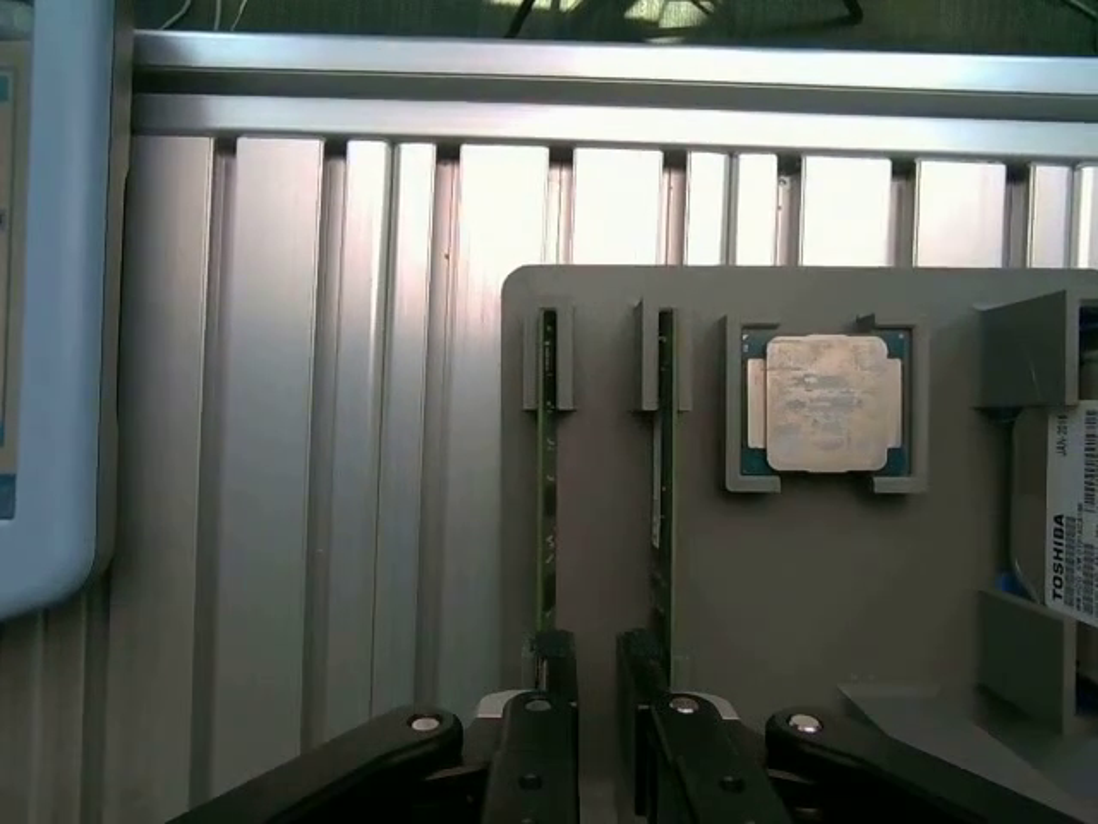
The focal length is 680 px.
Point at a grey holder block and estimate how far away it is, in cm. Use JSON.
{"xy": [1026, 642], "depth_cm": 20.2}
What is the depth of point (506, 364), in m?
0.231
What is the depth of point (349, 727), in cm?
23.5
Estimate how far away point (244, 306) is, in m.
0.238
